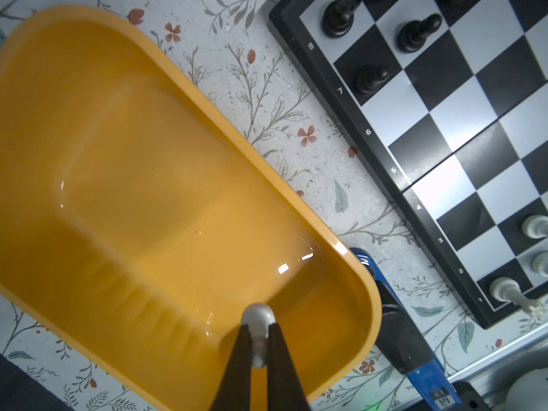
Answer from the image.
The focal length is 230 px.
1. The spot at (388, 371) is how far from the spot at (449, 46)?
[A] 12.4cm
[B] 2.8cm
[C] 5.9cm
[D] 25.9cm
D
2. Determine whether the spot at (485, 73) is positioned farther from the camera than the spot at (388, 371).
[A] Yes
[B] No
B
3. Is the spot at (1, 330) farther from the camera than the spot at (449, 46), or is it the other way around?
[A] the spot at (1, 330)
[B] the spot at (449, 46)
A
